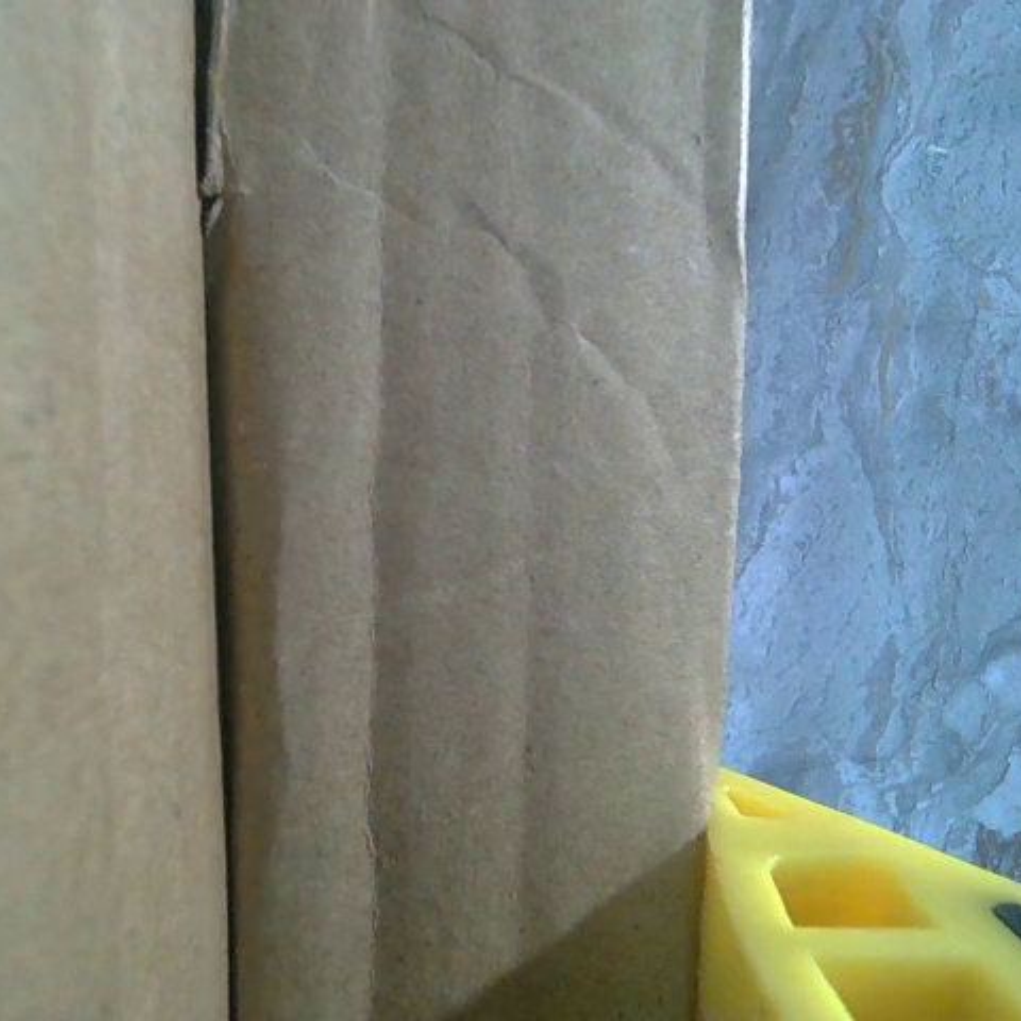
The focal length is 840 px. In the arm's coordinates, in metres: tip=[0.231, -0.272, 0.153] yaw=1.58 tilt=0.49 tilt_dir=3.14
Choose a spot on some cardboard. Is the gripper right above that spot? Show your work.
Cardboard: pixel (473, 243)
Going straight down, the gripper lands at: (456, 825)
Error right in the image ≈ 0.002 m
Error up in the image ≈ 0.055 m
Image right, in the arm's axes = (cos(yaw), sin(yaw)) = (cos(1.58), sin(1.58)) = (-0.009, 1.000)
Image up, in the arm's axes = (-sin(yaw), cos(yaw)) = (-1.000, -0.009)
Move = error right × image right + error up × image up = 0.002 × (-0.009, 1.000) + 0.055 × (-1.000, -0.009) = (-0.055, 0.002) m
Goal = tip + move = (0.231, -0.272) + (-0.055, 0.002) = (0.176, -0.270) m
Distance to move = √((-0.055)² + 0.002²) = 0.055 m
Lined up (within 0.02 m)? 0.055 ≥ 0.02, so no
